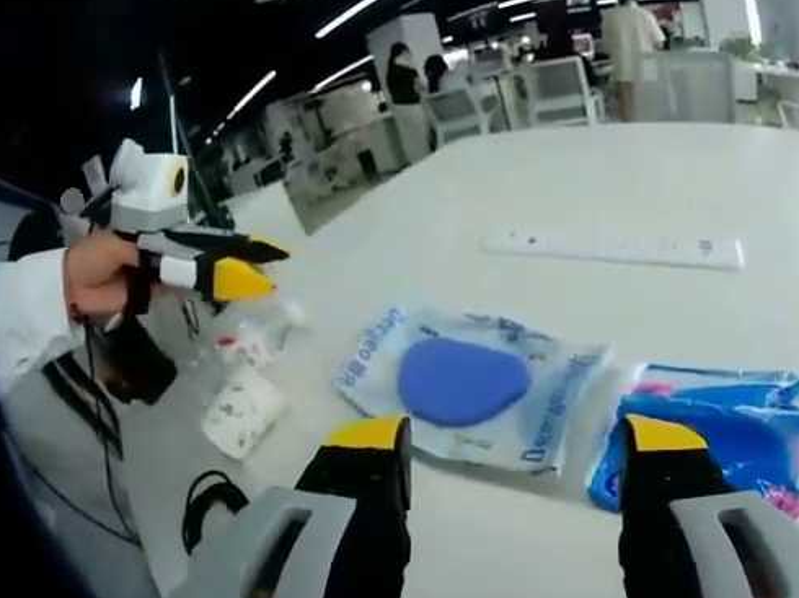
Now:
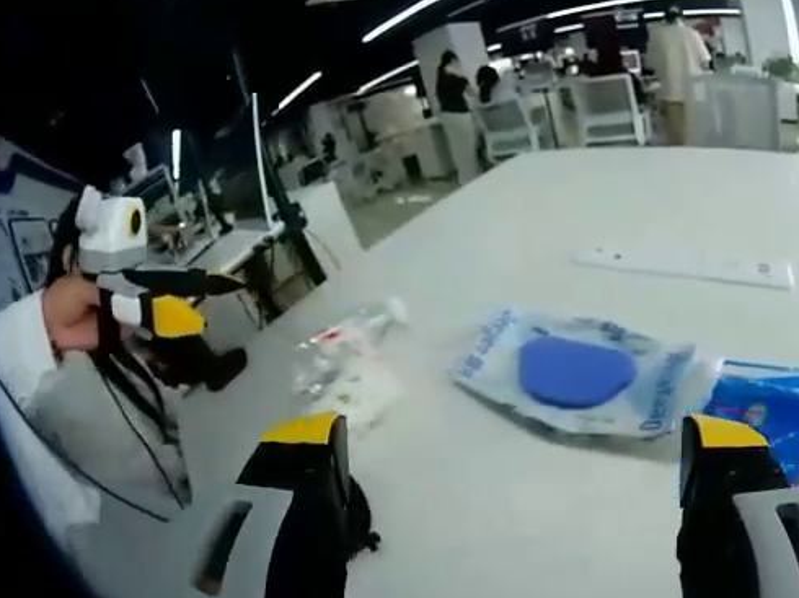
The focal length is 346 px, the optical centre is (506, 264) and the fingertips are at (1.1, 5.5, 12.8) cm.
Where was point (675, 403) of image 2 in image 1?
[565, 427]
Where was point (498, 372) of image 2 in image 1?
[379, 380]
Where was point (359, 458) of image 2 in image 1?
[251, 473]
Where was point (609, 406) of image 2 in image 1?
[492, 424]
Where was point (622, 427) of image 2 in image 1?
[498, 456]
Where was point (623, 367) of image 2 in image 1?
[516, 375]
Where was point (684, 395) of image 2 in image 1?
[579, 415]
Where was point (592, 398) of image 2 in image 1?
[473, 414]
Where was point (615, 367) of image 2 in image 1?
[507, 375]
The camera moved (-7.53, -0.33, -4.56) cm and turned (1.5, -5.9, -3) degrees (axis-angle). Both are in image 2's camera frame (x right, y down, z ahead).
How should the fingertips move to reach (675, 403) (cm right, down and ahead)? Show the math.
In image 1: (565, 427)
Lens distortion: too large to triangulate
Depth ≈ 20.9 cm
Right of the camera ≈ 12.0 cm
Down from the camera ≈ 9.8 cm
From the fingertips = (right, down, depth) − fingertips = (12.0, 9.8, 20.9) − (1.1, 5.5, 12.8) = (10.9, 4.3, 8.1) cm
Between the fingers? no
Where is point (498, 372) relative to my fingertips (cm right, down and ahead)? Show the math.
In image 1: (379, 380)
Lens distortion: too large to triangulate
Depth ≈ 31.8 cm
Right of the camera ≈ -0.8 cm
Down from the camera ≈ 10.3 cm
From the fingertips = (right, down, depth) − fingertips = (-0.8, 10.3, 31.8) − (1.1, 5.5, 12.8) = (-1.9, 4.8, 19.0) cm
Between the fingers? no
